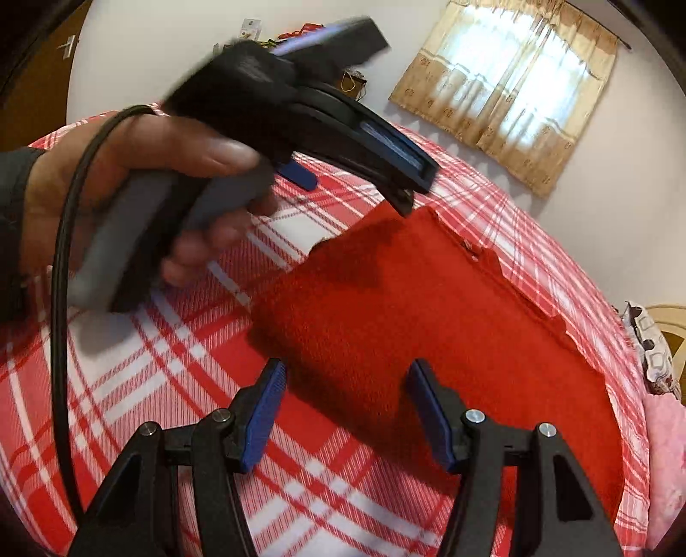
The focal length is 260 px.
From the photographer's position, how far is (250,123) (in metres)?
0.08

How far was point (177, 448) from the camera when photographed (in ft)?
0.20

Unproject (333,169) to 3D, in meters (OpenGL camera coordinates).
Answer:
(-0.015, 0.164, -0.317)

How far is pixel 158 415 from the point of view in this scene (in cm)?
8.0

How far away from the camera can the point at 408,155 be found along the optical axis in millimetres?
108

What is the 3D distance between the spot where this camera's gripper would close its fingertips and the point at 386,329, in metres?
0.03

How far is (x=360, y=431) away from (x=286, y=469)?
40mm

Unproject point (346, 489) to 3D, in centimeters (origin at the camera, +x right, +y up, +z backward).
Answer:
(0.0, -8.4, -9.1)

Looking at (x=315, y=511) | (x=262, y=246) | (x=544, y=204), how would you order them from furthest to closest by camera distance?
(x=544, y=204) → (x=262, y=246) → (x=315, y=511)

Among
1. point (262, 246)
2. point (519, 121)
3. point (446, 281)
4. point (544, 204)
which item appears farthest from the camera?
point (544, 204)

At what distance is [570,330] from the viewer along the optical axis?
29.1 cm

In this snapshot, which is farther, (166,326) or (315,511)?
(166,326)

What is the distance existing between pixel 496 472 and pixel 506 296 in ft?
0.77

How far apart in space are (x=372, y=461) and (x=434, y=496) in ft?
0.13

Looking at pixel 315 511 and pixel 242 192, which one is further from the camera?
pixel 242 192

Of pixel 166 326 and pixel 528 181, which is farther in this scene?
pixel 528 181

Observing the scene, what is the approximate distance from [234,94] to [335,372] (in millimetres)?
120

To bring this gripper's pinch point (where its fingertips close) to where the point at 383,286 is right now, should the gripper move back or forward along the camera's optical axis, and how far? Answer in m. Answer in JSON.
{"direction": "forward", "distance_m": 0.027}

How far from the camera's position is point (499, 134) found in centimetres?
143.0

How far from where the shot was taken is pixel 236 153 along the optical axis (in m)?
0.08

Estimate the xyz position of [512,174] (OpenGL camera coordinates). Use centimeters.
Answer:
(126.6, 91.6, -154.9)

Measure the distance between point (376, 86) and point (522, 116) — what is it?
127.9 cm

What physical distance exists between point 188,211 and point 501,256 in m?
0.40

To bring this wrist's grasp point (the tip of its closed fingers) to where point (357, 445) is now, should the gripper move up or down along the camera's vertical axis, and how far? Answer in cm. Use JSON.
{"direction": "down", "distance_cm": 3.3}

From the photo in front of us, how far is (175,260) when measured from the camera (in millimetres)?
102

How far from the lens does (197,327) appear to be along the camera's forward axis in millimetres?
115

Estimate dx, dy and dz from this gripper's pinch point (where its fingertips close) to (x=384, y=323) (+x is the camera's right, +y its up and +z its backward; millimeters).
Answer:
(20, 22, -9)
